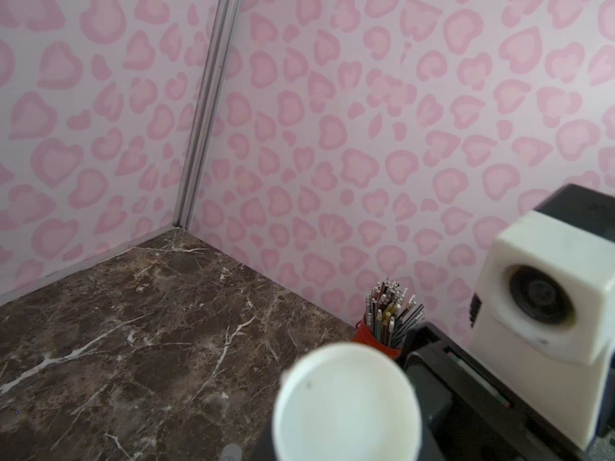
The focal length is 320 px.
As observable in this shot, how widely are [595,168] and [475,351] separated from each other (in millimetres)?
630

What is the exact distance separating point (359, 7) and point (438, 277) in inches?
22.13

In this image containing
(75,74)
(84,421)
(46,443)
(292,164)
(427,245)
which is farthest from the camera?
(292,164)

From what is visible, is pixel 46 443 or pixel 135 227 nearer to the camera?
pixel 46 443

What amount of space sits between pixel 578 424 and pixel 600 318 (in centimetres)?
6.1

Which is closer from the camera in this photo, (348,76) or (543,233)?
(543,233)

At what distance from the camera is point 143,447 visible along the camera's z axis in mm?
425

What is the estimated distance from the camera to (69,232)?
0.611 metres

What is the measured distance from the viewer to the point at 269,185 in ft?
2.569

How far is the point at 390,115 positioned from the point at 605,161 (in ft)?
1.349

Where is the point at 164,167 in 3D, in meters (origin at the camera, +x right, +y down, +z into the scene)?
(-0.316, -0.134, 0.748)

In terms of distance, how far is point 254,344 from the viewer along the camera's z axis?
60.6cm

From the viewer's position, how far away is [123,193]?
0.678 meters

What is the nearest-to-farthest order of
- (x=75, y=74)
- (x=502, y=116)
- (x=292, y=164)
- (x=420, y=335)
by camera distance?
(x=420, y=335) → (x=75, y=74) → (x=502, y=116) → (x=292, y=164)

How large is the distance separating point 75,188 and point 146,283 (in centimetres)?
19.4

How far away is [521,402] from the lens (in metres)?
0.126

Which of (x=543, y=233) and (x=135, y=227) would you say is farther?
(x=135, y=227)

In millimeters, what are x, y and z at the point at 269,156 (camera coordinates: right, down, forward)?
(-86, -166, 760)

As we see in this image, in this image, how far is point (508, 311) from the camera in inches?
3.93

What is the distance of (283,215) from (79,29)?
18.64 inches

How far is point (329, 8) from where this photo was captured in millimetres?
620

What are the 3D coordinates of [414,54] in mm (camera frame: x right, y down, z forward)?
(212, -326, 592)

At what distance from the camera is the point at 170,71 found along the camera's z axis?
0.640m
